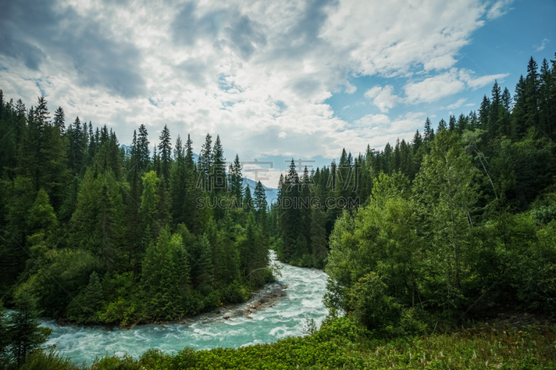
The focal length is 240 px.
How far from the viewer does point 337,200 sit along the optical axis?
57719mm

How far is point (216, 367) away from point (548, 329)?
47.5ft

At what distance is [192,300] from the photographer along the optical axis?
27625 mm

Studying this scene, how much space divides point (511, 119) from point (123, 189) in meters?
82.8

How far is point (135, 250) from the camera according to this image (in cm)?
3225

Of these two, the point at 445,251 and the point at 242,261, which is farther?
the point at 242,261

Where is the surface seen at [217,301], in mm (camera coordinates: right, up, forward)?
(-7528, -14622, 29531)

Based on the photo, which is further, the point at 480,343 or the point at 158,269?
the point at 158,269

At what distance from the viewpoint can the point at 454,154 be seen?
16.2 m

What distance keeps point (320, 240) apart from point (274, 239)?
15791 mm

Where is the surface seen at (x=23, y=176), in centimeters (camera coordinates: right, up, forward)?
(-3676, 120, 3403)

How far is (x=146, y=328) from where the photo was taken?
23.8 meters

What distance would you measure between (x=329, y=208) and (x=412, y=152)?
111ft

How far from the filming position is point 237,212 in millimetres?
47000

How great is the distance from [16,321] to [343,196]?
5556 centimetres

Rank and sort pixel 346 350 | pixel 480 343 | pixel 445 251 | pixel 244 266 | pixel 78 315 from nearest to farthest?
pixel 480 343 < pixel 346 350 < pixel 445 251 < pixel 78 315 < pixel 244 266

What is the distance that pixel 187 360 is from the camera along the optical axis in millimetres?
11016

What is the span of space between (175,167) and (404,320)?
150ft

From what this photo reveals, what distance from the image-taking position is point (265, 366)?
10656 mm

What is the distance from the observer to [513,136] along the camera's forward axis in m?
47.8

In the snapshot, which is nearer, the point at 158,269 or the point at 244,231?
the point at 158,269

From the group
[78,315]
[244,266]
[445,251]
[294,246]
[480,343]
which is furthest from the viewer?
[294,246]

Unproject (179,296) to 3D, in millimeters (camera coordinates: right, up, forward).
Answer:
(-11181, -12643, 26812)
